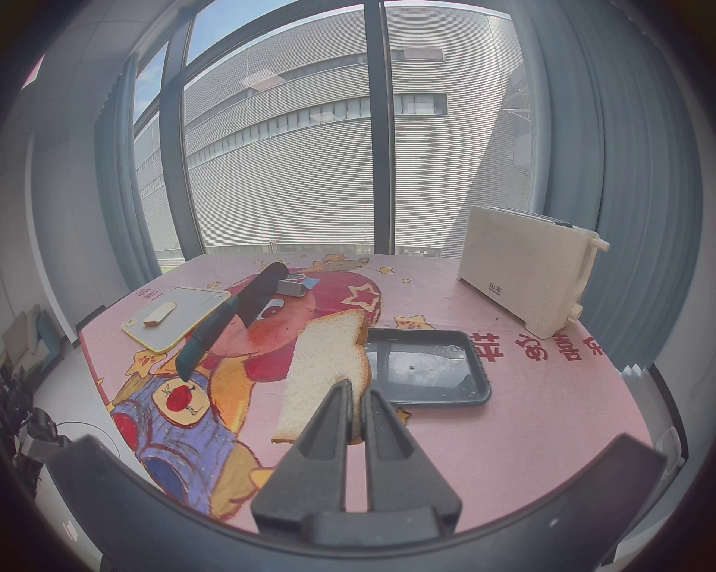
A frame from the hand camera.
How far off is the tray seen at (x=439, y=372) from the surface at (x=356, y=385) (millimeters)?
156 mm
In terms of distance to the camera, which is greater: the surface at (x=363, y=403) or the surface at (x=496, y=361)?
the surface at (x=496, y=361)
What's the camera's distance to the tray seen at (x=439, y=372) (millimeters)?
198 mm
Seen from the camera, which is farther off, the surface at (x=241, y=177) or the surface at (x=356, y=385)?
the surface at (x=241, y=177)
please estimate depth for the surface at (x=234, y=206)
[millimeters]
1043 mm
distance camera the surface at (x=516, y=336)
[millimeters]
232 mm
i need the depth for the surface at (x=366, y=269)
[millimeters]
479 mm
